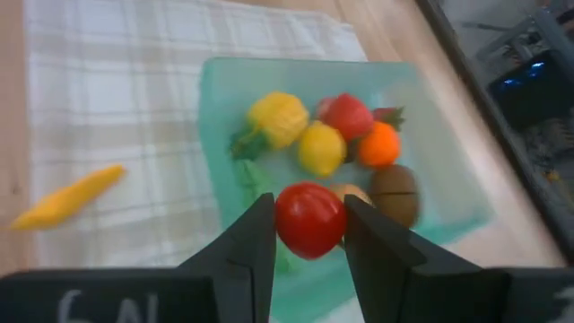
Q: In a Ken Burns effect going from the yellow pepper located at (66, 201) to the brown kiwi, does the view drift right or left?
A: right
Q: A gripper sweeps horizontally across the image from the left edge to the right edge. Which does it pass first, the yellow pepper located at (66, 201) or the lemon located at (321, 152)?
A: the yellow pepper
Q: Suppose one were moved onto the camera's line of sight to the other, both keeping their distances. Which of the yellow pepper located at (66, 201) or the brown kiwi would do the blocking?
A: the yellow pepper
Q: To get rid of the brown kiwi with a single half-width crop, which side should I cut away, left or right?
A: right
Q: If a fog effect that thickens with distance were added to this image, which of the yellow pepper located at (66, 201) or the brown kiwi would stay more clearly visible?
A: the yellow pepper
